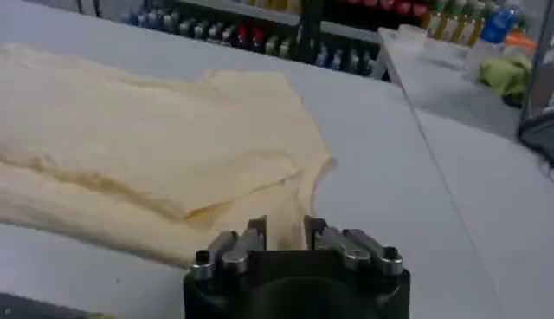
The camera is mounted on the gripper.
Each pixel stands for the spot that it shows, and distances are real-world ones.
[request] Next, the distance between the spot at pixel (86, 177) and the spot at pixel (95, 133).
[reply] 3.2 inches.
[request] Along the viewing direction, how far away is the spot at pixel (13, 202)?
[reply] 10.5 inches.
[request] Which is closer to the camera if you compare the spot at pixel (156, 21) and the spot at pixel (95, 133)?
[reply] The spot at pixel (95, 133).
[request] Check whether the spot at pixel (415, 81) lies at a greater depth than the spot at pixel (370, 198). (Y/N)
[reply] Y.
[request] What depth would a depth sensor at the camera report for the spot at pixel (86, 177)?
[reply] 12.1 inches.
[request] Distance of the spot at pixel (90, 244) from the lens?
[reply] 9.9 inches.
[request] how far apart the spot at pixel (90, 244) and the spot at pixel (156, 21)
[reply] 55.6 inches.
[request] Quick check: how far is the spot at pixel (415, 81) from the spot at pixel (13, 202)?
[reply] 30.6 inches.
